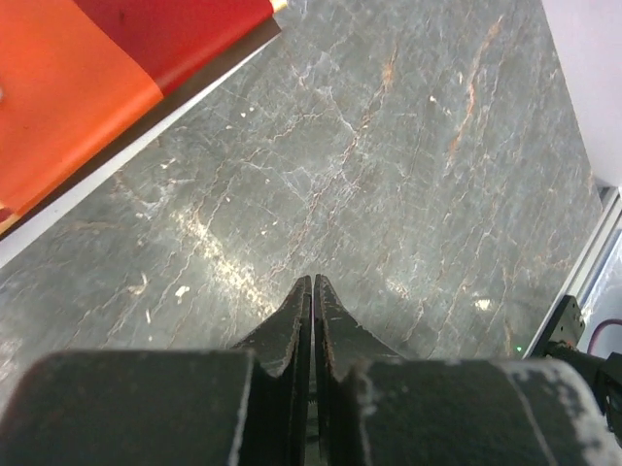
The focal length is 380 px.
camera range to the spot at column 501, row 17:
0.391 m
distance from camera to the spot at column 172, row 27:
0.206 m
distant one of the spot at column 301, row 77, the spot at column 8, row 257:
the spot at column 301, row 77
